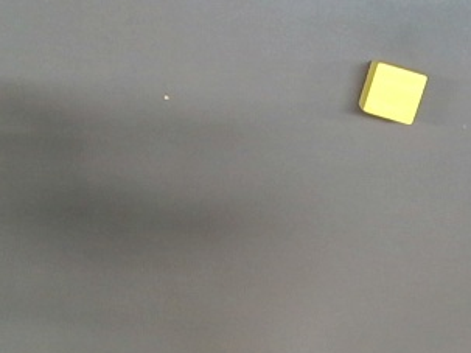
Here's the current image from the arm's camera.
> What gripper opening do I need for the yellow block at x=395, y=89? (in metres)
0.055
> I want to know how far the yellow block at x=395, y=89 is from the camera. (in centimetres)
57.5
